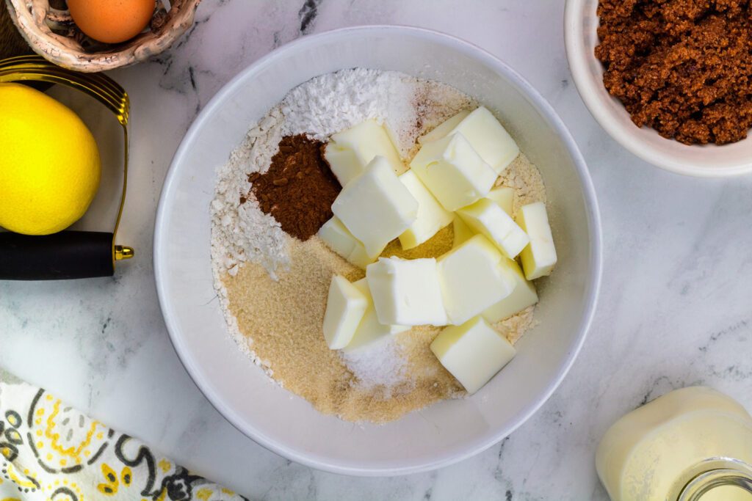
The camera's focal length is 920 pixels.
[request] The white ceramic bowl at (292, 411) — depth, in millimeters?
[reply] 502 millimeters
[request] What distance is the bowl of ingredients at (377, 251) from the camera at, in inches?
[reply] 18.8 inches
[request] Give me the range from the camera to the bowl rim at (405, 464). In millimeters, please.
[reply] 479 millimeters
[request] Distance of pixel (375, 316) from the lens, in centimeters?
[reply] 47.8 centimeters
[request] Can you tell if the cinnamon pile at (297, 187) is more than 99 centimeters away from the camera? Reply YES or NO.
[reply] NO
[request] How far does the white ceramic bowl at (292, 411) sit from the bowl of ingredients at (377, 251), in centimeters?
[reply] 10.2 centimeters
